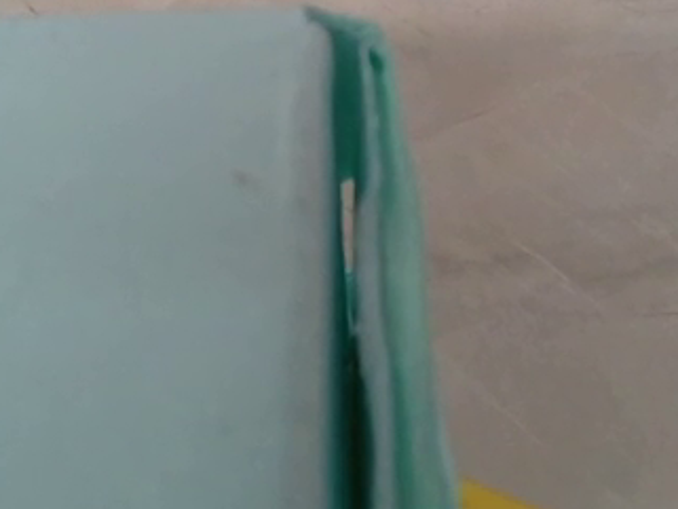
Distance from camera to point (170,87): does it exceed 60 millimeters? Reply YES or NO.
YES.

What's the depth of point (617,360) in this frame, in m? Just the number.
0.193

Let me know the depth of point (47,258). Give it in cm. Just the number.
7.1

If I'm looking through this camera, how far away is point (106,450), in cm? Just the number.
6.3

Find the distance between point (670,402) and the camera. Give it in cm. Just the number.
18.6

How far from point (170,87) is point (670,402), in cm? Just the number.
14.7

